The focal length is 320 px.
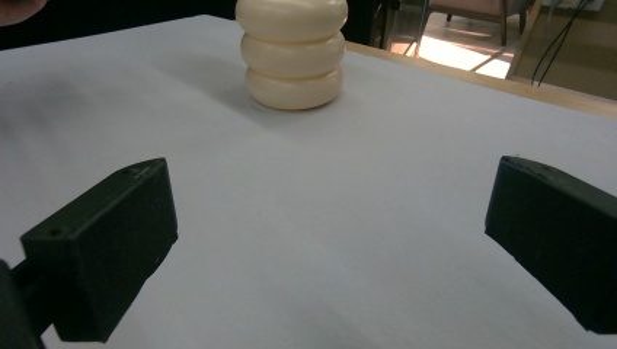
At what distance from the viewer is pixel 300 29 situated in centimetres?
26.5

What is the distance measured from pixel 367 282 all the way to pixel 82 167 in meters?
0.23

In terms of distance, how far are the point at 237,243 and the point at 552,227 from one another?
15.2 cm

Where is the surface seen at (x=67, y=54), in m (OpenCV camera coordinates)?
(-0.346, -0.172, 0.451)

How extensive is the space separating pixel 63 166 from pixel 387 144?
259 mm

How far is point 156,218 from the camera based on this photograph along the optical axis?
8.0cm

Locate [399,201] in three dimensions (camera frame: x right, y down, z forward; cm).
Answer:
(6.1, 1.8, 21.1)

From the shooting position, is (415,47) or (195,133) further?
(415,47)

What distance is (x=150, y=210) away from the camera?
77 mm

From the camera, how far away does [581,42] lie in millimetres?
1124

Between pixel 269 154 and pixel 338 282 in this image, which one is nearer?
pixel 338 282

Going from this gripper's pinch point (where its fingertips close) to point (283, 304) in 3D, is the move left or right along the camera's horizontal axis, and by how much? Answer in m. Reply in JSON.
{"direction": "left", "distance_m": 0.021}

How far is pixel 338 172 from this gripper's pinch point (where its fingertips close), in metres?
0.12

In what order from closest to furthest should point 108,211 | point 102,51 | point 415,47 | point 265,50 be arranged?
point 108,211, point 265,50, point 102,51, point 415,47

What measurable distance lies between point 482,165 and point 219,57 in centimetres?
36.1

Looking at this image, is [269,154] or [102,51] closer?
[269,154]

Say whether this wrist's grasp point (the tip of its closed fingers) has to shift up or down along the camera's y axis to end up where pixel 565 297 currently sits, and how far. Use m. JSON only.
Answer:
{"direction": "down", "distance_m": 0.020}

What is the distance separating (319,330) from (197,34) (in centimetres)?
53.8

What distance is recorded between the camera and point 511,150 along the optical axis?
25.7 cm

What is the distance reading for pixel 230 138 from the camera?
0.903 ft

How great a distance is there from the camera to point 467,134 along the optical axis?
27.9cm

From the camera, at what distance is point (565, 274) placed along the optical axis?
0.07 meters

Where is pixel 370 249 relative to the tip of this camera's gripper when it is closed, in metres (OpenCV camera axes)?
(0.027, 0.036, 0.068)

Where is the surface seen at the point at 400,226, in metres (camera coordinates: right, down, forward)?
(0.057, 0.032, 0.194)

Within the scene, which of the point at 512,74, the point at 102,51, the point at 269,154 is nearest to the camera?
the point at 269,154

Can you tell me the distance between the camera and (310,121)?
29.8 centimetres

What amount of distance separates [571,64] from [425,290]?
56.85 inches
